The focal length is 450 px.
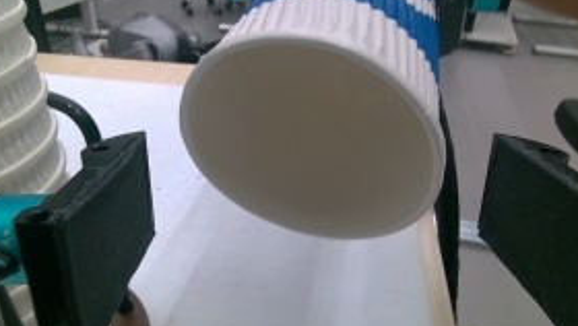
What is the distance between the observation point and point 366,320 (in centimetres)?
25.0

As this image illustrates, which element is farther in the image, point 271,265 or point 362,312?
point 271,265

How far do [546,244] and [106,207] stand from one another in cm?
8.1

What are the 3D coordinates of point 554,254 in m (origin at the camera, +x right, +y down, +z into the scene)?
(0.048, 0.017, 0.082)

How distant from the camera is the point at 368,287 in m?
0.270

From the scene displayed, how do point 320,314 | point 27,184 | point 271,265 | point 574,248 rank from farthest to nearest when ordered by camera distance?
point 271,265, point 320,314, point 27,184, point 574,248

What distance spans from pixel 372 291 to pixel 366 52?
0.205 meters

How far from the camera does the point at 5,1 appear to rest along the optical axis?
127 mm

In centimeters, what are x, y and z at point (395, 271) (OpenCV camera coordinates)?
(6.6, 6.8, 28.3)

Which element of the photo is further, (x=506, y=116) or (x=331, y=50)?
(x=506, y=116)

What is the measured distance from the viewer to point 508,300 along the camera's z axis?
3.519ft

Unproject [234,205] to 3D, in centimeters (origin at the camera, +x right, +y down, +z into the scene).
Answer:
(-4.1, 3.1, 33.1)

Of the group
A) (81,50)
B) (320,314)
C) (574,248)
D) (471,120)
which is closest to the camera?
(574,248)

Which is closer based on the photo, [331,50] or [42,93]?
[331,50]

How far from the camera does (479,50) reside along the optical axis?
2.684 m

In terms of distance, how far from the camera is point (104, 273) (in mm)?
79

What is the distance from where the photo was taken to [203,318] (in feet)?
0.810

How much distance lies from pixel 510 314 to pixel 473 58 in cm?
186.8

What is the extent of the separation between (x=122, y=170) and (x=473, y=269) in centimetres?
120.5

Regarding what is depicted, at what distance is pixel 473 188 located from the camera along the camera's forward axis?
4.845 feet

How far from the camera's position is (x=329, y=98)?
10.0 cm

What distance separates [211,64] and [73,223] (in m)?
0.049

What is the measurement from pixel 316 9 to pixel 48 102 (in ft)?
0.428
